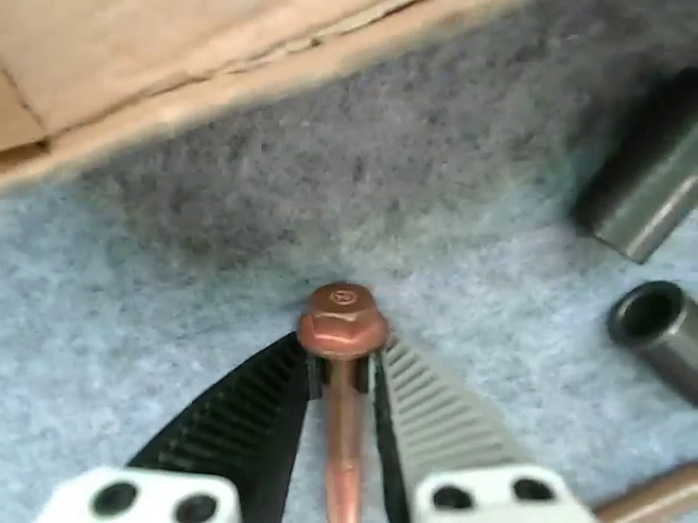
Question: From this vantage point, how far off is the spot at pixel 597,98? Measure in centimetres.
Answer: 9.1 centimetres.

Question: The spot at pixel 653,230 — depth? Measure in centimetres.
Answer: 9.0 centimetres.

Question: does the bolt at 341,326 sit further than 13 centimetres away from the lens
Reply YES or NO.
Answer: NO.

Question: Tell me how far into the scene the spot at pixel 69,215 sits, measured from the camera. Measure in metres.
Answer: 0.103 metres.

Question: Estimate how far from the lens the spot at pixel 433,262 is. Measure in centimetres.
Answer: 10.5 centimetres.

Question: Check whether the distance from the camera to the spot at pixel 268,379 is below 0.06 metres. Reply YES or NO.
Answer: NO.

